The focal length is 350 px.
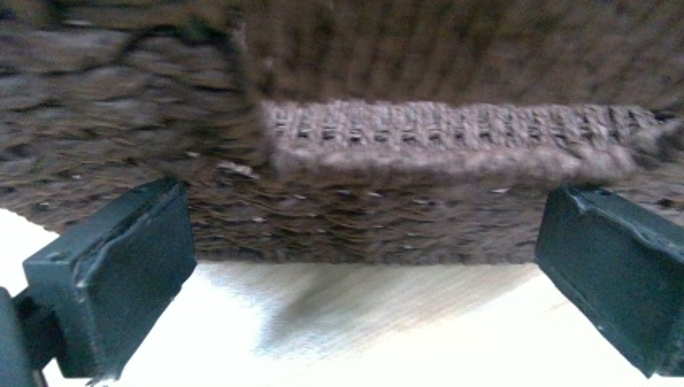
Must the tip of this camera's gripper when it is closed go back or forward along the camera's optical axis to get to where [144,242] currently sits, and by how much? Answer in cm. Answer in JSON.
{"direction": "back", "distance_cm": 4.3}

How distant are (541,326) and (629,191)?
7.2cm

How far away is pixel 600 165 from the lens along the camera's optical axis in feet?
0.23

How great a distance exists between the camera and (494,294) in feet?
0.45

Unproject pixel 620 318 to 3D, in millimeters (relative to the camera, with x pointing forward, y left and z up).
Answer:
(68, -54, -24)

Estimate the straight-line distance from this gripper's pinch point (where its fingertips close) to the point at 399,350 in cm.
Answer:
5.9

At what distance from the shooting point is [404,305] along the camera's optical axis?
135 mm

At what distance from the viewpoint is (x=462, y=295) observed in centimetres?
13.6

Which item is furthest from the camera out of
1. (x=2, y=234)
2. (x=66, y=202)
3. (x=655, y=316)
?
(x=2, y=234)

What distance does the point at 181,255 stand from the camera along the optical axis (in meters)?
0.08

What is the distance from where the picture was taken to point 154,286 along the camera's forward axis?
0.236 feet

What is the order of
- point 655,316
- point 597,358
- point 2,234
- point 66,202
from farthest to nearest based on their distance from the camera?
point 2,234, point 597,358, point 66,202, point 655,316

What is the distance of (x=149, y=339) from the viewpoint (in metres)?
0.13

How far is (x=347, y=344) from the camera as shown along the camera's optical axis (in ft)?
0.43

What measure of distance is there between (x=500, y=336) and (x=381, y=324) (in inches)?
1.75

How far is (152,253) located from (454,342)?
0.354 feet

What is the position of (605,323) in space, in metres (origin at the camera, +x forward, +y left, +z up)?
(0.071, -0.054, -0.026)

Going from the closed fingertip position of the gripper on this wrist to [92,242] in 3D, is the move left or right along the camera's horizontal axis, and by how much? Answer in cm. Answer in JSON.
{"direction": "left", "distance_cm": 5.2}

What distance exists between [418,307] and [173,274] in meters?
0.09

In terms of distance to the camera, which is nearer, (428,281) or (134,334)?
(134,334)

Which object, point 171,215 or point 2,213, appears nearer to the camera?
point 171,215

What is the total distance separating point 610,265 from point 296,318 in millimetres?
102

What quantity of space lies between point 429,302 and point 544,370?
45 mm

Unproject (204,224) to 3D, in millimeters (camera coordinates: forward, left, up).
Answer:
(99, 39, -9)

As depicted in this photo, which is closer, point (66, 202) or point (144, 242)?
point (144, 242)

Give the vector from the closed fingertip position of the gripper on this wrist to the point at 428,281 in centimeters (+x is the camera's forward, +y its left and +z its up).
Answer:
(2.7, -2.4, -3.3)

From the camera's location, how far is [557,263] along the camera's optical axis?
82mm
